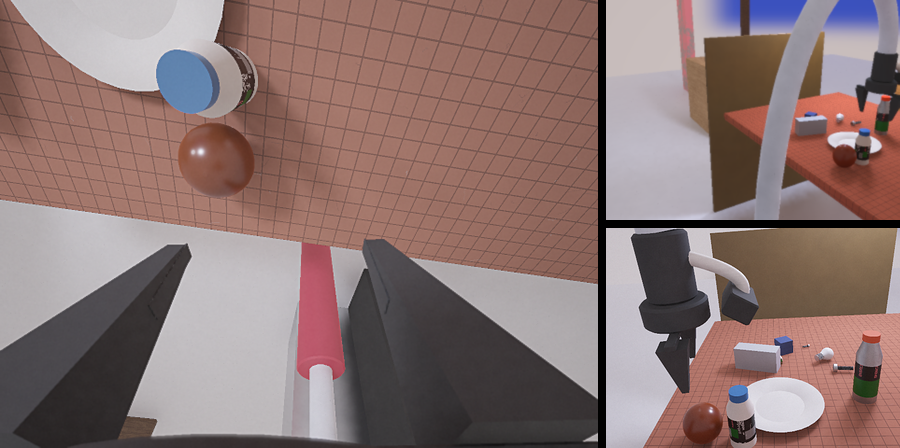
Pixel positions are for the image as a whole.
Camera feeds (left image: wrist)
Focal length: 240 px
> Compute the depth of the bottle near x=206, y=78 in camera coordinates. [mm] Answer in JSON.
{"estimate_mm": 128}
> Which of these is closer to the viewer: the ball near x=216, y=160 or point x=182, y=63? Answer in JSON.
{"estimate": "point x=182, y=63"}
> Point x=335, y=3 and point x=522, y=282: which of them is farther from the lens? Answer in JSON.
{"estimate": "point x=522, y=282"}
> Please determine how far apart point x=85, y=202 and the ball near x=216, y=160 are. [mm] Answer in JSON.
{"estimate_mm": 217}
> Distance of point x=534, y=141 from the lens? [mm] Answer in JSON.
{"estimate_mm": 235}
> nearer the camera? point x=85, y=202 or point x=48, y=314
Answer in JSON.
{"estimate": "point x=85, y=202"}
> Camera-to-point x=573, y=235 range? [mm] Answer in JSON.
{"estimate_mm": 291}
